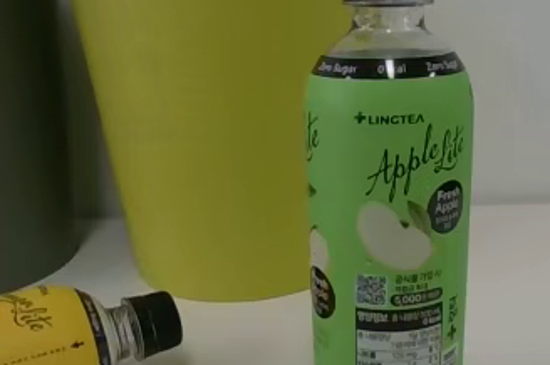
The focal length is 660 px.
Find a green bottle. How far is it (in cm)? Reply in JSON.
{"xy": [388, 131], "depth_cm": 21.9}
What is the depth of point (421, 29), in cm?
23.1
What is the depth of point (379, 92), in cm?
21.6
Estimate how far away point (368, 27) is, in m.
0.226
